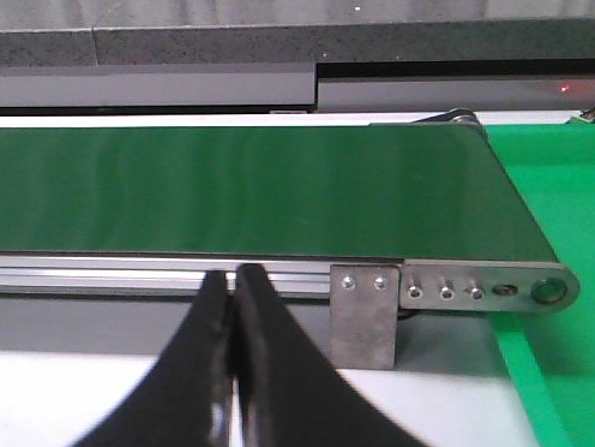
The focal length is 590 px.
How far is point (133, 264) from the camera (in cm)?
30.6
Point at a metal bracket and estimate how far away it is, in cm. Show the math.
Location: (366, 314)
Edge pixels: (330, 316), (397, 318)
Size in pixels = √((397 − 330)² + (318 − 316)²) = 67 px
Actual size ≈ 3.3 cm
Depth = focal length × actual size ÷ size in pixels = 590 × 3.3 ÷ 67 = 29.1 cm
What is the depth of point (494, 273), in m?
0.281
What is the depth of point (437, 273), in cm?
28.4
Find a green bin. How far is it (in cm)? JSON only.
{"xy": [558, 357], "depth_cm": 31.4}
